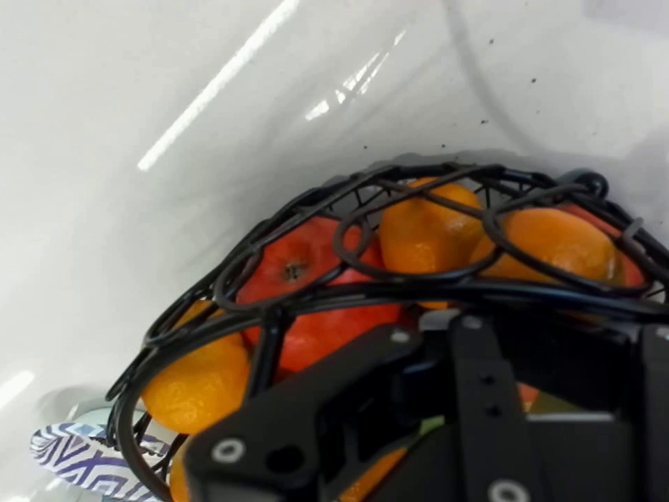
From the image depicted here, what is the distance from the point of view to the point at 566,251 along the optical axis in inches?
5.74

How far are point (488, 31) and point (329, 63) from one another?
0.062m

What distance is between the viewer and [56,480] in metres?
0.582

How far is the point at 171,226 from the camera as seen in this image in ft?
0.925

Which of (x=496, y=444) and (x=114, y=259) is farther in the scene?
(x=114, y=259)

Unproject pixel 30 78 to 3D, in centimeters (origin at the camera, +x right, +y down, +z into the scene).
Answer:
(-12.8, -7.3, 23.0)

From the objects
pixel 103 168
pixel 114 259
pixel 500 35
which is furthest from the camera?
pixel 114 259

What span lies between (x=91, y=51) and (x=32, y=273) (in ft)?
0.551

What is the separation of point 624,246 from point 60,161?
0.823 feet

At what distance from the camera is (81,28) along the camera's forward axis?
0.210 m

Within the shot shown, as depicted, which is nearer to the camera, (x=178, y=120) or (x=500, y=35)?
(x=500, y=35)

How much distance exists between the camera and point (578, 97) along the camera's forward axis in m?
0.196

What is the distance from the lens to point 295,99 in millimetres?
217

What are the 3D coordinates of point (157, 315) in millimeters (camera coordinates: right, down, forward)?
(-113, 42, 342)

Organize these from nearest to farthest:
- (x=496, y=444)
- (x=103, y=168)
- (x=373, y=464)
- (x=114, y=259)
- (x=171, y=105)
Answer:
(x=496, y=444)
(x=373, y=464)
(x=171, y=105)
(x=103, y=168)
(x=114, y=259)

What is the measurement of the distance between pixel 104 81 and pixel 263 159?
0.072 meters

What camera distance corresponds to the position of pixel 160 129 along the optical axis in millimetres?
238

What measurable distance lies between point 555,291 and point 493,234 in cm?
2.6

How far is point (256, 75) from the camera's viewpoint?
0.212 meters

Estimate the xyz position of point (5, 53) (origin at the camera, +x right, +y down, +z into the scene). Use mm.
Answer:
(-134, -81, 223)

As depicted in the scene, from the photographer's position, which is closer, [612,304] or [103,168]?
[612,304]

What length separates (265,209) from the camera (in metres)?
0.262

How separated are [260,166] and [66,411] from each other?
33.9 cm
